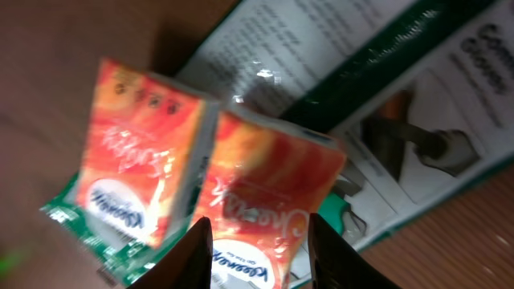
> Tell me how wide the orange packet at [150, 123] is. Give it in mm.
Close to 53 mm.
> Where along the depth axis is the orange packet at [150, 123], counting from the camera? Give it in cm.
Depth: 10.7 cm.
